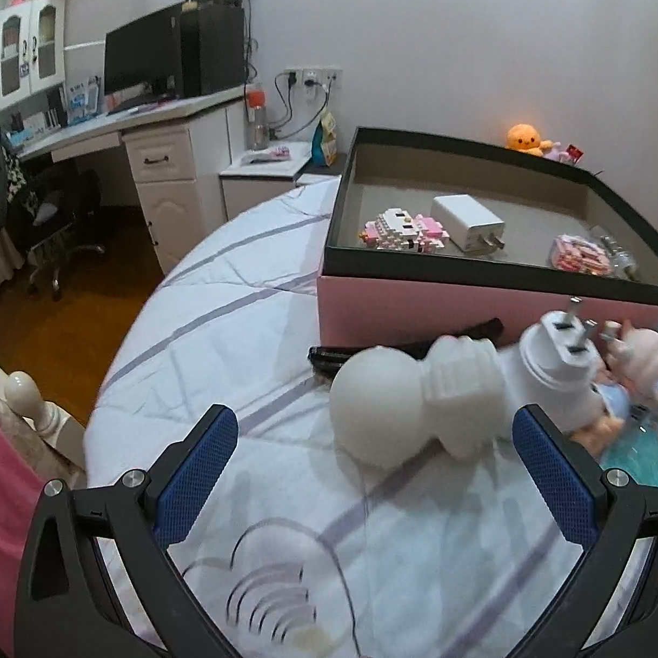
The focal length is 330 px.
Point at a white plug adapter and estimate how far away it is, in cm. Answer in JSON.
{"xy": [558, 355], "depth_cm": 11.5}
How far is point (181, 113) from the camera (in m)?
0.762
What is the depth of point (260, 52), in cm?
103.6
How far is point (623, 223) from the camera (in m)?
0.260
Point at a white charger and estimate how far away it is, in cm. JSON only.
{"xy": [469, 223], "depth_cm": 22.9}
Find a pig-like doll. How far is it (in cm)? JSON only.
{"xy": [640, 355], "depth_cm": 12.6}
